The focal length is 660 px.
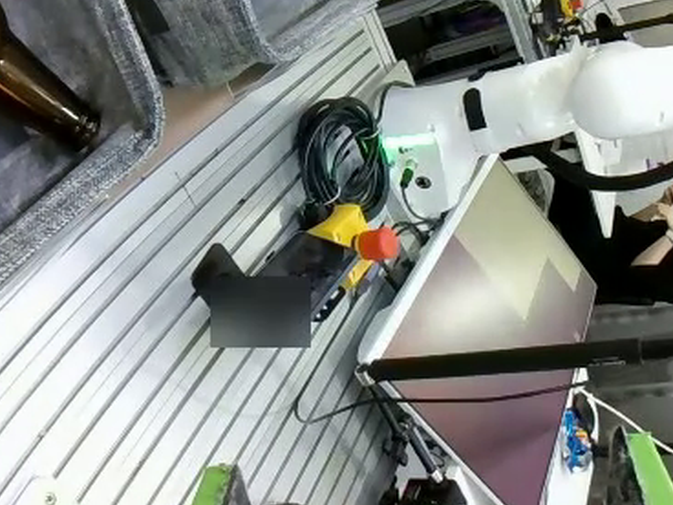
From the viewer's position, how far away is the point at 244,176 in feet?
2.328

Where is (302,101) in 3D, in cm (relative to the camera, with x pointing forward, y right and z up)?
(81.4, -4.4, 18.8)

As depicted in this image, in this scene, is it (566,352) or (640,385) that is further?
(640,385)

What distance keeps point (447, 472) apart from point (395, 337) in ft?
0.620

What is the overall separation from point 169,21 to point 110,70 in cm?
6.0

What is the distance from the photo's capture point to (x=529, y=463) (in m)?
0.904

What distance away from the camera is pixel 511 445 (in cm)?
88.8

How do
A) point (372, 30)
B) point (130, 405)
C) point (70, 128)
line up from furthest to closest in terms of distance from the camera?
1. point (372, 30)
2. point (130, 405)
3. point (70, 128)

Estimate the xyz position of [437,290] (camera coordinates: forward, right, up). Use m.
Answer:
(0.934, 0.144, -0.053)

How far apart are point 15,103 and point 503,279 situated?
0.880m

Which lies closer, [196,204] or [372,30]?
[196,204]

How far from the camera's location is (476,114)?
33.77 inches

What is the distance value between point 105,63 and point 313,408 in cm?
51.0

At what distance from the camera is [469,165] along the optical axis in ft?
3.111

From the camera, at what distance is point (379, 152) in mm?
899

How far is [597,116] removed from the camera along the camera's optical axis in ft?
2.485

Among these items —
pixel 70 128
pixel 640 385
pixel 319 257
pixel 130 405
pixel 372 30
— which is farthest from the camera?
pixel 640 385

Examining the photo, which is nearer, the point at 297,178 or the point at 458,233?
the point at 297,178

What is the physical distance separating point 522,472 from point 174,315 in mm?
566

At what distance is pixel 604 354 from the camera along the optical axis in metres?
0.542

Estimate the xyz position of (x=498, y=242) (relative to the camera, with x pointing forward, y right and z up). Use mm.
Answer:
(1090, 271, 18)

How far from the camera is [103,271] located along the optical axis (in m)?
0.544

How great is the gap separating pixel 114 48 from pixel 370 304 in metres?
0.603
